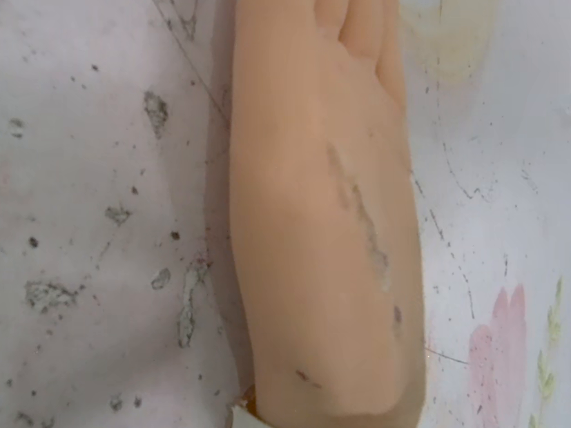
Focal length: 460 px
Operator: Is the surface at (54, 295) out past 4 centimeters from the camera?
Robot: yes
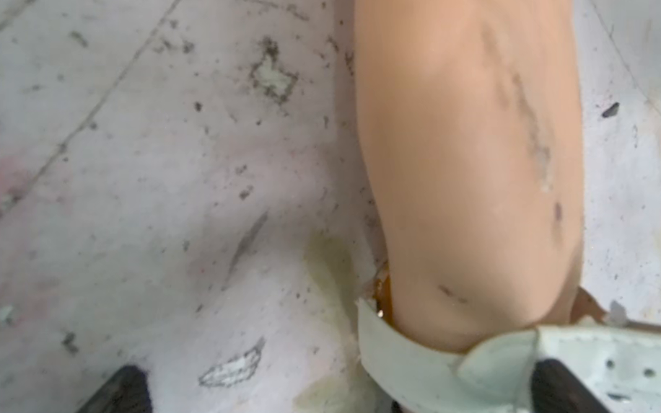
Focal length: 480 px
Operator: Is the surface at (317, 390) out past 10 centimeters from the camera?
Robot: yes
